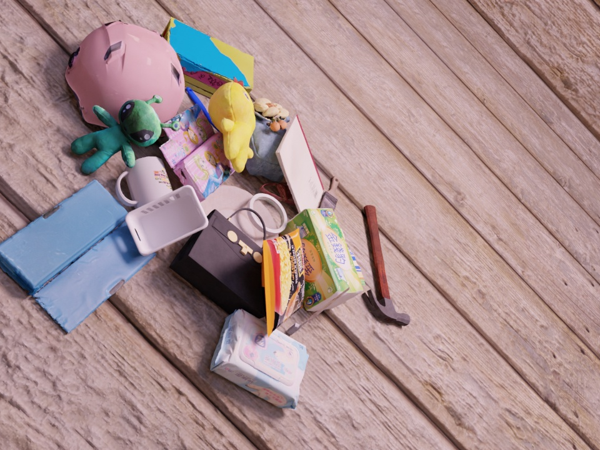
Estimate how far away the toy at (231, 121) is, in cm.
115.9
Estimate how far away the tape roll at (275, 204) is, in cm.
117.5
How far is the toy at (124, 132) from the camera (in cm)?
102.8
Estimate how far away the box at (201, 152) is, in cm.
113.3
